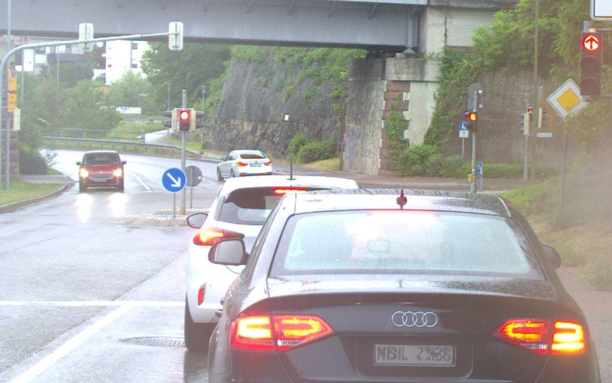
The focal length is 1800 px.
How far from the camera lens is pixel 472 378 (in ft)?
24.3

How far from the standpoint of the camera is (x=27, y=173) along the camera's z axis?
237ft

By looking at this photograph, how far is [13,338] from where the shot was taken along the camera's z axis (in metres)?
16.0

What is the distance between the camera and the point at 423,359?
24.3 feet

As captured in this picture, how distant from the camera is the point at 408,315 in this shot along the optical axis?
743 centimetres

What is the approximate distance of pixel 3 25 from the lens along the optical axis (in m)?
79.6

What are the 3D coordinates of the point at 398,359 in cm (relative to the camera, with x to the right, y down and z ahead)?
(38, 69, 741)

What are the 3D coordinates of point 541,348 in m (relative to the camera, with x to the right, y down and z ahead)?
(0.98, 0.65, 7.48)

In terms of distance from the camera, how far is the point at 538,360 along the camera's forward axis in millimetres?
7412

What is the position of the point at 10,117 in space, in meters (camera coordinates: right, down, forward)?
(-12.92, -3.24, 79.01)

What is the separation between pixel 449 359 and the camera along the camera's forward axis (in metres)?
7.41

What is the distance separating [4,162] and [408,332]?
72.8m

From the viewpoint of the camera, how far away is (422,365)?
741 cm
